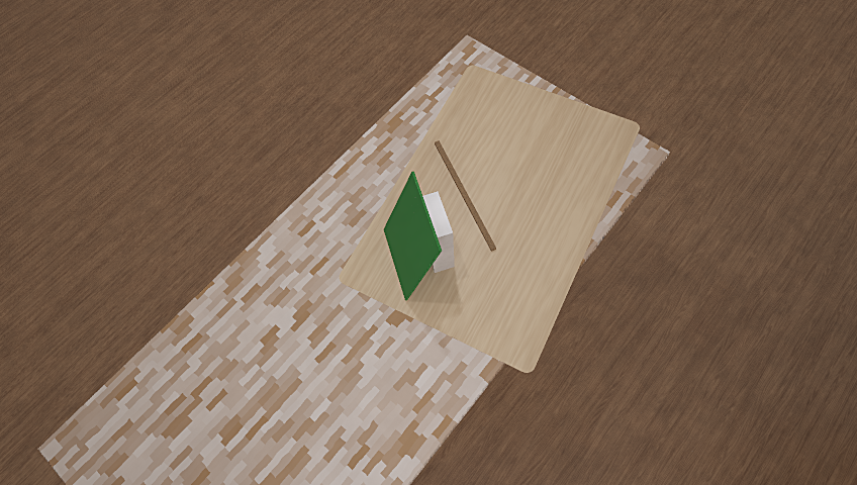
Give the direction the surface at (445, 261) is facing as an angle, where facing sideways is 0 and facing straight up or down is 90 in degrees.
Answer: 0 degrees
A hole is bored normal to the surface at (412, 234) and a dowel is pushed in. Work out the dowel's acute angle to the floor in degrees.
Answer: 23 degrees
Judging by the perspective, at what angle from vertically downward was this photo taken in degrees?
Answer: 25 degrees
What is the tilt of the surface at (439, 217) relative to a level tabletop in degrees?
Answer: 0 degrees
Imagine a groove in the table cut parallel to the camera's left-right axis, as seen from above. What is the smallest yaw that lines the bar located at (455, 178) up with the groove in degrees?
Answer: 67 degrees
